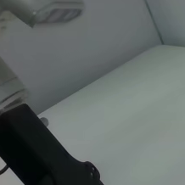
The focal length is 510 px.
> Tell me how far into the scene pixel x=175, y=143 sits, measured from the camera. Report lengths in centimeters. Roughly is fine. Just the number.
64
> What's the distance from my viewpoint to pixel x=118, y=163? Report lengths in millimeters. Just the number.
668
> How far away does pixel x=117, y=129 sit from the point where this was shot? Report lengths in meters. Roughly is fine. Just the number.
0.77
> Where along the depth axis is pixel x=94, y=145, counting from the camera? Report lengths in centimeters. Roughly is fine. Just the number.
75
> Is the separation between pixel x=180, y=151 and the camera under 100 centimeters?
yep
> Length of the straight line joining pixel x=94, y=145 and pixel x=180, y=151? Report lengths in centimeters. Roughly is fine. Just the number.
17
